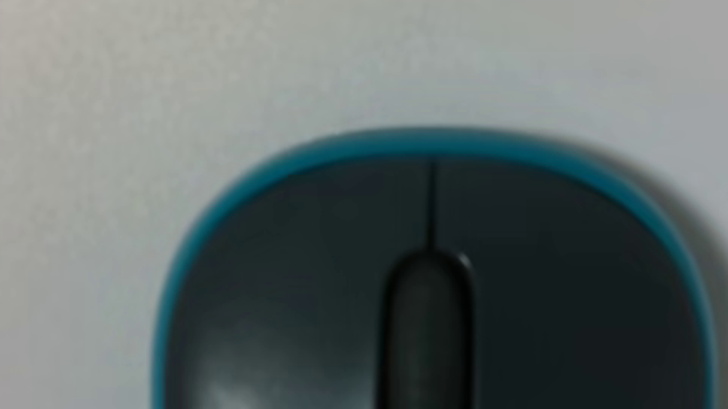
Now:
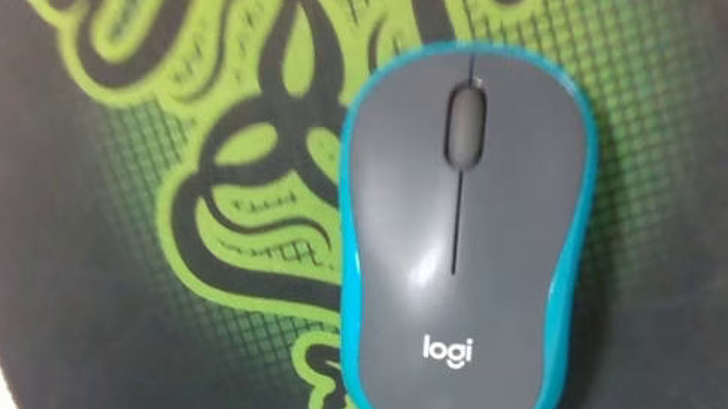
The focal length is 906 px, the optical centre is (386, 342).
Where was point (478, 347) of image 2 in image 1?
out of view
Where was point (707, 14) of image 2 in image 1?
out of view
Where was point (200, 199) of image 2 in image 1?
out of view
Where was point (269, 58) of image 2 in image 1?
out of view
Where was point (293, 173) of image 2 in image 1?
out of view
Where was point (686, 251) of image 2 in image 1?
out of view
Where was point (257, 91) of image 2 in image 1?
out of view
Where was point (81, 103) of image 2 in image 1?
out of view
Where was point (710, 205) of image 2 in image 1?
out of view
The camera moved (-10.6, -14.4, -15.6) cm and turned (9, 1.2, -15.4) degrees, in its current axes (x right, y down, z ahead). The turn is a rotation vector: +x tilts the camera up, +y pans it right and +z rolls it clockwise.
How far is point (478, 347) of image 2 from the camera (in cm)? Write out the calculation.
In image 1: out of view, so can't triangulate
Estimated depth ≈ 20.1 cm
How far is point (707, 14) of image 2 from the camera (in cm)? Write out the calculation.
In image 1: out of view, so can't triangulate
Estimated depth ≈ 21.2 cm
